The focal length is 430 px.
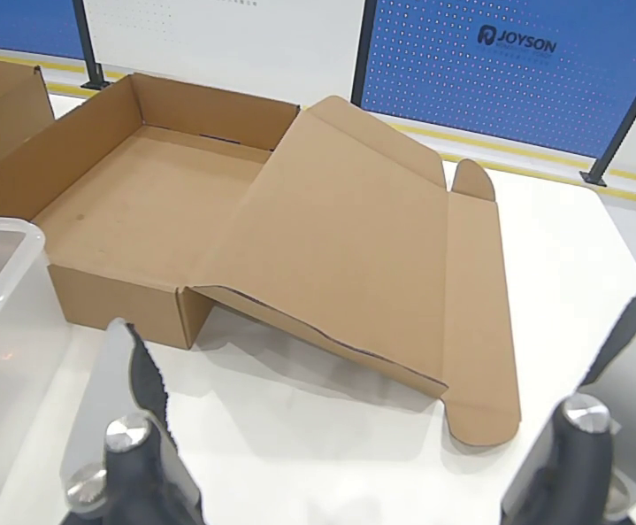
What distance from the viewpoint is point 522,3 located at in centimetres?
197.4

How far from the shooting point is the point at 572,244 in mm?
481

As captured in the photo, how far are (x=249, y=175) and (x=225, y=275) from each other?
240 mm

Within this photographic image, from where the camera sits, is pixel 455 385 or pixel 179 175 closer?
pixel 455 385

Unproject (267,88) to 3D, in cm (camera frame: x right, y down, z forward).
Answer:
(-27.3, -96.7, 248.5)

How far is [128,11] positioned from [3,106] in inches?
89.42

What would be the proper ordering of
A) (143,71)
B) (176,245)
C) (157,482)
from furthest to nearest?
(143,71) > (176,245) > (157,482)

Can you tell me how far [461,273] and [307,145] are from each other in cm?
20.8

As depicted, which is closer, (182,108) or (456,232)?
(456,232)

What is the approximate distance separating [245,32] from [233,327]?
2.339 m

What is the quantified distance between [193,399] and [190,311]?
63 mm

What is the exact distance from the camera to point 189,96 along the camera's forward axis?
0.546m

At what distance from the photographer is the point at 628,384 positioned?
0.244ft

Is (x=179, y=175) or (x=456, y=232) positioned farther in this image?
(x=179, y=175)

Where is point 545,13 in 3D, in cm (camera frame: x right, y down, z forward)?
(108.2, -119.0, 197.2)

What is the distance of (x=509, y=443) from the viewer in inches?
11.39

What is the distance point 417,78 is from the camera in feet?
7.542

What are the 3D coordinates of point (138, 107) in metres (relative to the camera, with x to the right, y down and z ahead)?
(-0.223, -0.193, 0.564)

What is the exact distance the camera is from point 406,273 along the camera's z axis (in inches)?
14.63

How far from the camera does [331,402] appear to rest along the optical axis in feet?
1.007

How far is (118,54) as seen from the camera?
98.51 inches

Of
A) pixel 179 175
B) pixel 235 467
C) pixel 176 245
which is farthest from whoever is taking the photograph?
pixel 179 175

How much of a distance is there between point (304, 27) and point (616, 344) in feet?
8.134
